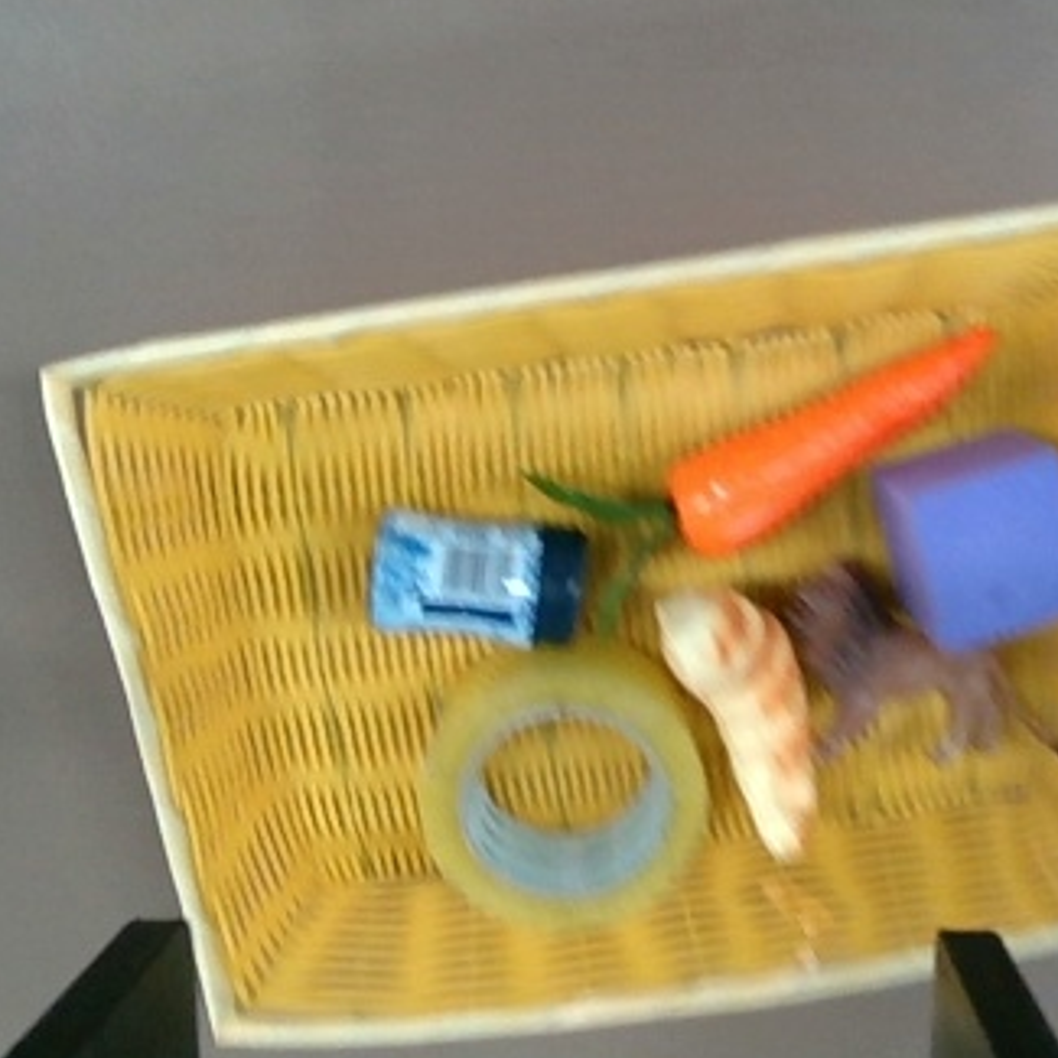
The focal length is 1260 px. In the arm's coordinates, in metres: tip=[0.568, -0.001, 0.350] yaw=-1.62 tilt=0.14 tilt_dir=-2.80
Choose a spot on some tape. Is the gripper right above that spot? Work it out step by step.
Tape: pixel (545, 877)
Going straight down, the gripper lands at: (576, 441)
Offset right in the image ≈ -0.018 m
Offset up in the image ≈ -0.177 m
Image right, in the arm's axes = (cos(yaw), sin(yaw)) = (cos(-1.62), sin(-1.62)) = (-0.049, -0.999)
Image up, in the arm's axes = (-sin(yaw), cos(yaw)) = (0.999, -0.049)
Move = offset right × image right + offset up × image up = -0.018 × (-0.049, -0.999) + (-0.177) × (0.999, -0.049) = (-0.176, 0.027) m
Goal = tip + move = (0.568, -0.001) + (-0.176, 0.027) = (0.392, 0.026) m
Length of the move = √((-0.176)² + 0.027²) = 0.178 m
Lined up (within 0.02 m)? 0.178 ≥ 0.02, so no
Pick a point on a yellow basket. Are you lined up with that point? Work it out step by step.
Yellow basket: pixel (236, 463)
Going straight down, the gripper lands at: (576, 441)
Offset right in the image ≈ -0.134 m
Offset up in the image ≈ -0.006 m
Image right, in the arm's axes = (cos(yaw), sin(yaw)) = (cos(-1.62), sin(-1.62)) = (-0.049, -0.999)
Image up, in the arm's axes = (-sin(yaw), cos(yaw)) = (0.999, -0.049)
Move = offset right × image right + offset up × image up = -0.134 × (-0.049, -0.999) + (-0.006) × (0.999, -0.049) = (0.001, 0.134) m
Goal = tip + move = (0.568, -0.001) + (0.001, 0.134) = (0.569, 0.133) m
Length of the move = √(0.001² + 0.134²) = 0.134 m
Lined up (within 0.02 m)? 0.134 ≥ 0.02, so no
